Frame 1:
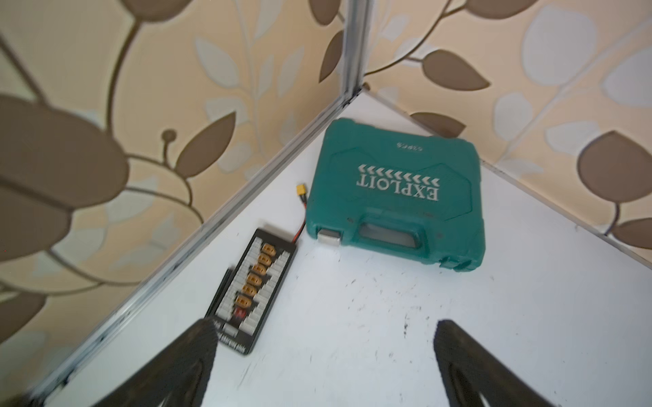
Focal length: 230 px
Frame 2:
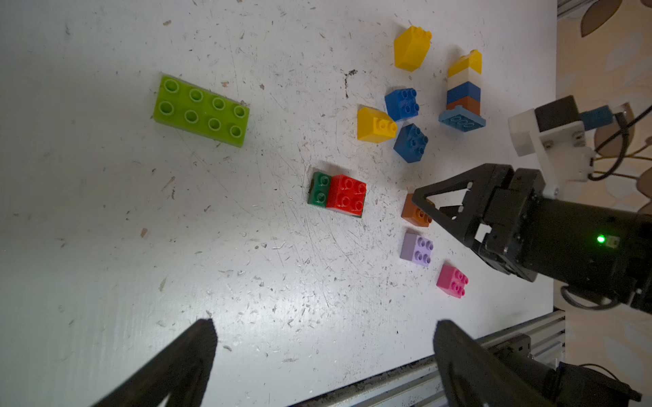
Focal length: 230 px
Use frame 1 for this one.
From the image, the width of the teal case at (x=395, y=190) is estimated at 9.3 in.
